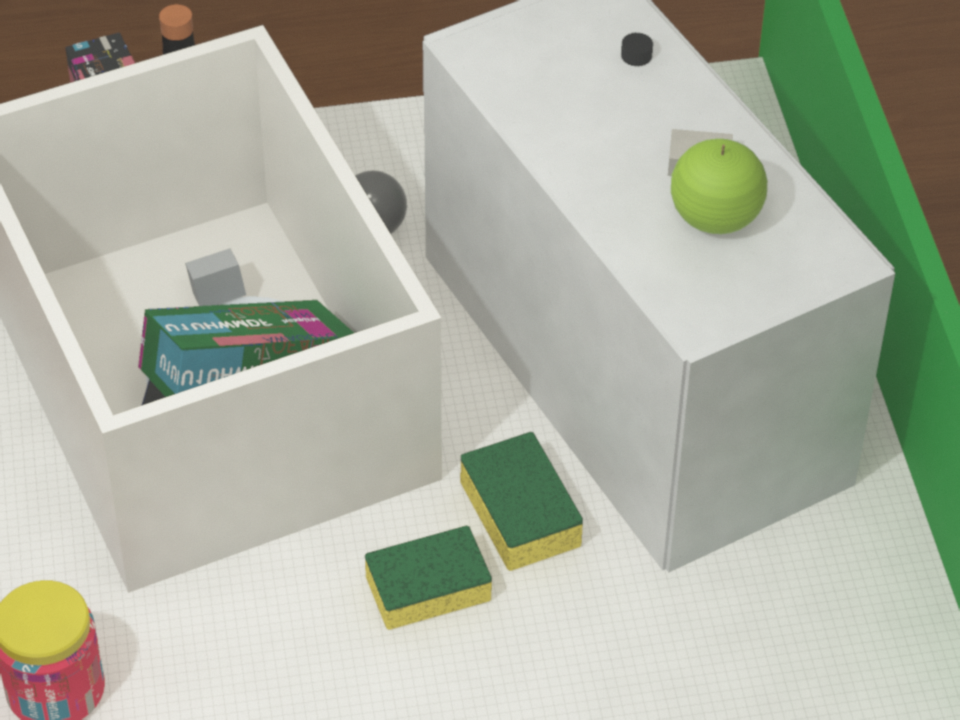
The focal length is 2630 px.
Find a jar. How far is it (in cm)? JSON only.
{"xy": [49, 653], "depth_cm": 211.6}
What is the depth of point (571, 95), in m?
2.29
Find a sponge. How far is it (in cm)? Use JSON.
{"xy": [521, 501], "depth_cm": 230.5}
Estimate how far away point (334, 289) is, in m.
2.45
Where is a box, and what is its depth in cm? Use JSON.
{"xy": [228, 339], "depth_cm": 230.8}
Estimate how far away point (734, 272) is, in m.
2.16
